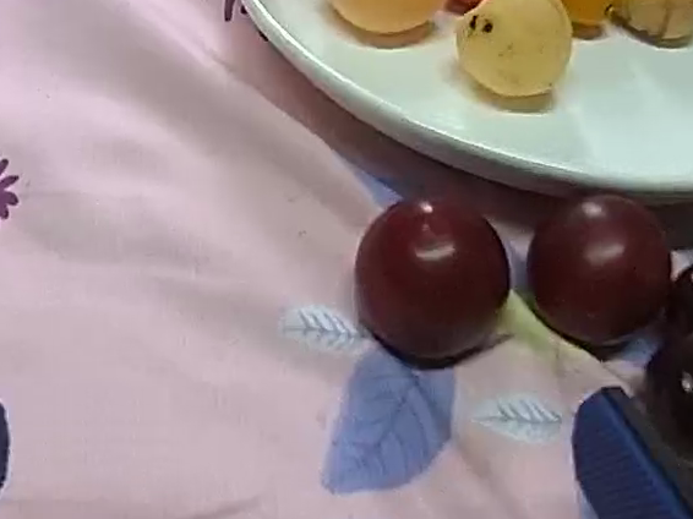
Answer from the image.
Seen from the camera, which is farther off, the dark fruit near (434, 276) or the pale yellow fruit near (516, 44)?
the pale yellow fruit

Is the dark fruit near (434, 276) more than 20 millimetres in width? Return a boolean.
true

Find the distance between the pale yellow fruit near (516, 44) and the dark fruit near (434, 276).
9.8 centimetres

